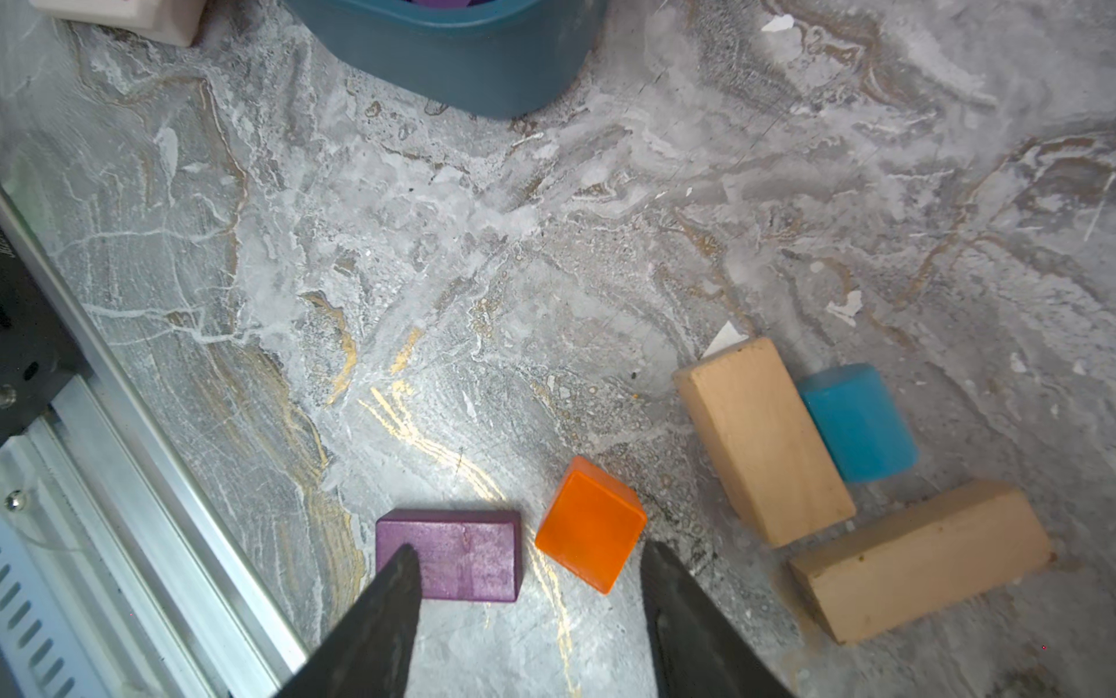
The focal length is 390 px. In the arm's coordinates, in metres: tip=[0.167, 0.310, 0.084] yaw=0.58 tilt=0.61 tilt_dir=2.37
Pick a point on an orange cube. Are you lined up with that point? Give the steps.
Orange cube: at (588, 522)
Where the gripper would land, going straight down: (555, 515)
Error right in the image ~ 0.011 m
Error up in the image ~ -0.001 m
Image right, in the arm's axes = (cos(yaw), sin(yaw)) = (cos(0.58), sin(0.58)) = (0.836, 0.548)
Image up, in the arm's axes = (-sin(yaw), cos(yaw)) = (-0.548, 0.836)
Move = error right * image right + error up * image up = 0.011 * (0.836, 0.548) + (-0.001) * (-0.548, 0.836) = (0.010, 0.005) m
New position = tip + move = (0.167, 0.310) + (0.010, 0.005) = (0.177, 0.315) m
Distance to move = sqrt(0.010**2 + 0.005**2) = 0.011 m
Lined up (within 0.02 m)? 0.011 < 0.02, so yes
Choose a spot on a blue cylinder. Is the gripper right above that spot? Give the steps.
Blue cylinder: at (858, 423)
Where the gripper would land, going straight down: (555, 515)
Error right in the image ~ 0.100 m
Error up in the image ~ 0.032 m
Image right, in the arm's axes = (cos(yaw), sin(yaw)) = (cos(0.58), sin(0.58)) = (0.836, 0.548)
Image up, in the arm's axes = (-sin(yaw), cos(yaw)) = (-0.548, 0.836)
Move = error right * image right + error up * image up = 0.100 * (0.836, 0.548) + 0.032 * (-0.548, 0.836) = (0.066, 0.082) m
New position = tip + move = (0.167, 0.310) + (0.066, 0.082) = (0.233, 0.392) m
Distance to move = sqrt(0.066**2 + 0.082**2) = 0.105 m
Lined up (within 0.02 m)? 0.105 >= 0.02, so no
